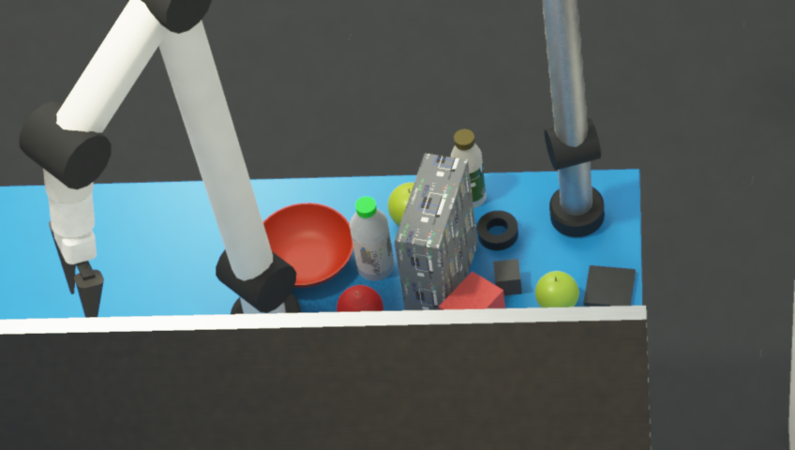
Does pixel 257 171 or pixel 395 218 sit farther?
pixel 257 171

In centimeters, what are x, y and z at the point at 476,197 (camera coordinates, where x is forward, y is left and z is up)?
(404.0, -11.9, 4.1)

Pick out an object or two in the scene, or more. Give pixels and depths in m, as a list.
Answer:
- tile (608, 286): 3.937 m

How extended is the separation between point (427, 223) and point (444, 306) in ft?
0.434

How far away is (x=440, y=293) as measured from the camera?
3.856 meters

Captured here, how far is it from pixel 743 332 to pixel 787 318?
82mm

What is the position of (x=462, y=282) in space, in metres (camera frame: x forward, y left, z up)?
(3.871, -0.094, -0.083)

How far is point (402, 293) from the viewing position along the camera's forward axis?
388.3 centimetres

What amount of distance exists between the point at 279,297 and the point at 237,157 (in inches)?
12.50

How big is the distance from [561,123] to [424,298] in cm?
32.0

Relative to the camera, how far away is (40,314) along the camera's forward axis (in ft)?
13.170

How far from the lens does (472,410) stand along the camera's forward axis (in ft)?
11.002

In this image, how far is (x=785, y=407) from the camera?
183.95 inches

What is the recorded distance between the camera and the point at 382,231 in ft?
12.847

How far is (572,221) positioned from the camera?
3982 mm

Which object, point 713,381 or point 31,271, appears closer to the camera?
point 31,271

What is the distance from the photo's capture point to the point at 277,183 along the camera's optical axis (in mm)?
4123

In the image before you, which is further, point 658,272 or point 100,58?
point 658,272
